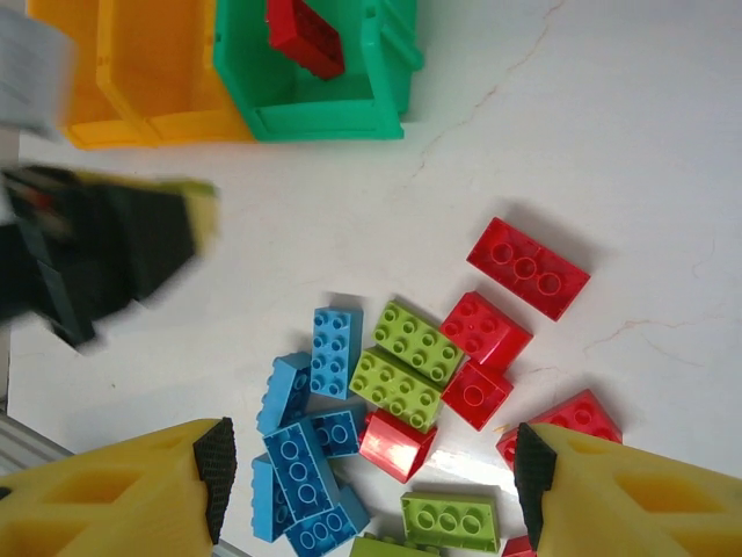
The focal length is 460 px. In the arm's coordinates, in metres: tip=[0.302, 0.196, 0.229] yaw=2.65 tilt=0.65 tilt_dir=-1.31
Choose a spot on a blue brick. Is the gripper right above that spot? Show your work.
Blue brick: pixel (336, 342)
Spot straight below the gripper: (530, 330)
Error right in the picture ≈ -0.132 m
Error up in the picture ≈ -0.015 m
Picture right, in the arm's axes = (cos(yaw), sin(yaw)) = (cos(2.65), sin(2.65)) = (-0.882, 0.472)
Picture up, in the arm's axes = (-sin(yaw), cos(yaw)) = (-0.472, -0.882)
Move = error right × picture right + error up × picture up = -0.132 × (-0.882, 0.472) + (-0.015) × (-0.472, -0.882) = (0.124, -0.049) m
New position = tip + move = (0.302, 0.196) + (0.124, -0.049) = (0.426, 0.147) m
Distance to move = √(0.124² + (-0.049)²) = 0.133 m
Lined up (within 0.02 m)? 0.133 ≥ 0.02, so no
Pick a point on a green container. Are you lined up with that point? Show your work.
Green container: pixel (282, 115)
Spot straight below the gripper: (530, 330)
Error right in the picture ≈ -0.162 m
Error up in the picture ≈ 0.145 m
Picture right, in the arm's axes = (cos(yaw), sin(yaw)) = (cos(2.65), sin(2.65)) = (-0.882, 0.472)
Picture up, in the arm's axes = (-sin(yaw), cos(yaw)) = (-0.472, -0.882)
Move = error right × picture right + error up × picture up = -0.162 × (-0.882, 0.472) + 0.145 × (-0.472, -0.882) = (0.074, -0.204) m
New position = tip + move = (0.302, 0.196) + (0.074, -0.204) = (0.376, -0.008) m
Distance to move = √(0.074² + (-0.204)²) = 0.217 m
Lined up (within 0.02 m)? 0.217 ≥ 0.02, so no
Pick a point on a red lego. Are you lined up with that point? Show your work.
Red lego: pixel (529, 269)
Spot straight below the gripper: (530, 330)
Error right in the picture ≈ 0.001 m
Error up in the picture ≈ 0.038 m
Picture right, in the arm's axes = (cos(yaw), sin(yaw)) = (cos(2.65), sin(2.65)) = (-0.882, 0.472)
Picture up, in the arm's axes = (-sin(yaw), cos(yaw)) = (-0.472, -0.882)
Move = error right × picture right + error up × picture up = 0.001 × (-0.882, 0.472) + 0.038 × (-0.472, -0.882) = (-0.019, -0.033) m
New position = tip + move = (0.302, 0.196) + (-0.019, -0.033) = (0.283, 0.163) m
Distance to move = √((-0.019)² + (-0.033)²) = 0.038 m
Lined up (within 0.02 m)? 0.038 ≥ 0.02, so no
